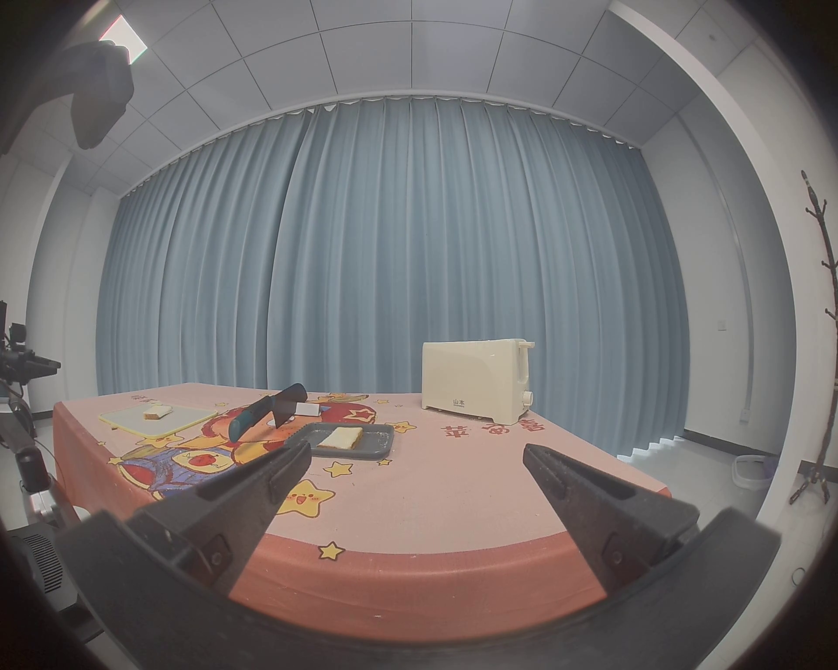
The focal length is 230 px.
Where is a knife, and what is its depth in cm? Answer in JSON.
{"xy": [262, 412], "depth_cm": 31.2}
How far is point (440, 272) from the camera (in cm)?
122.9
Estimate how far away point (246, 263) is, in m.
1.212
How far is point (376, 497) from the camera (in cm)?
19.9
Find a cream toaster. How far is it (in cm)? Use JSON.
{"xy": [475, 379], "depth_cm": 43.4}
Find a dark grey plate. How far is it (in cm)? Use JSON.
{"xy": [376, 444], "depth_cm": 32.4}
